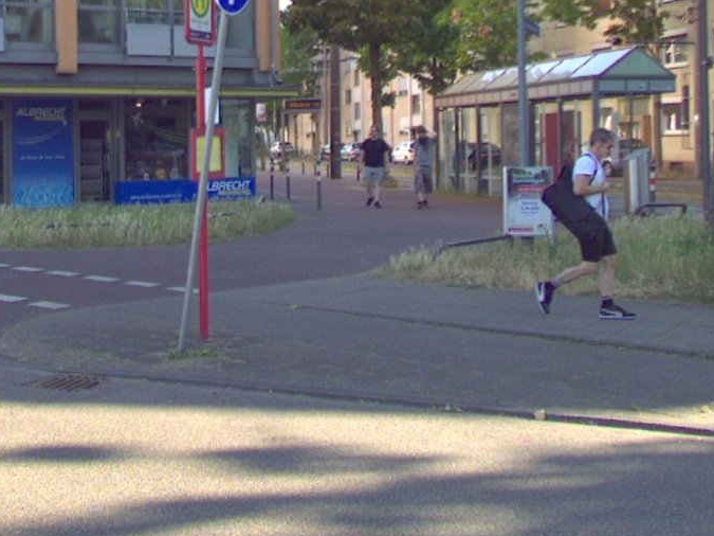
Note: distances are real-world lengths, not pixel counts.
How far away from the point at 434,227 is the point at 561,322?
9.86 meters

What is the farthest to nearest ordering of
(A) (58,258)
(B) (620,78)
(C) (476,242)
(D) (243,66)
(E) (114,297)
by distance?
(D) (243,66) > (B) (620,78) > (C) (476,242) > (A) (58,258) > (E) (114,297)

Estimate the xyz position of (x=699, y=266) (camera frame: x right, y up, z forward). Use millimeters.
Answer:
(3635, 78, 13007)

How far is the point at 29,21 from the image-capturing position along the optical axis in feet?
70.7

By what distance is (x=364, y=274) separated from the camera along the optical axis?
13651mm

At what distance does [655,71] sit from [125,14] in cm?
1049

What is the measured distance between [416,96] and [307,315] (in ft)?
223

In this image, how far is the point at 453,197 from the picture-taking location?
28497mm

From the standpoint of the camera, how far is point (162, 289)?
12.2 meters

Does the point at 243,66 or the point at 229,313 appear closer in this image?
the point at 229,313

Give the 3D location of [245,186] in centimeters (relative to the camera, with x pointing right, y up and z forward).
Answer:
(-259, 182, 2517)

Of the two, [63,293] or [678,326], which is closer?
[678,326]

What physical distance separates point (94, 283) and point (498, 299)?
4598 millimetres

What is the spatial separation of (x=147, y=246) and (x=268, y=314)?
698cm

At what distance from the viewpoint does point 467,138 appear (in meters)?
27.8

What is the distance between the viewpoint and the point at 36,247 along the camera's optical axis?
16170 mm

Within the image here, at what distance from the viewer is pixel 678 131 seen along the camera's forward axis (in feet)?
160

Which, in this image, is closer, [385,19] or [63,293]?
[63,293]

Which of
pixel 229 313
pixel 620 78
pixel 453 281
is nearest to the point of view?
pixel 229 313

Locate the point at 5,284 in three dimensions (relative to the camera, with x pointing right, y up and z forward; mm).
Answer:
(-4211, -253, 12450)

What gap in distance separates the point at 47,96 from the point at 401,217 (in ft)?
25.0

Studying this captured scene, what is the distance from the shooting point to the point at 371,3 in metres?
33.0

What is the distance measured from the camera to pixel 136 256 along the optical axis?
15592mm
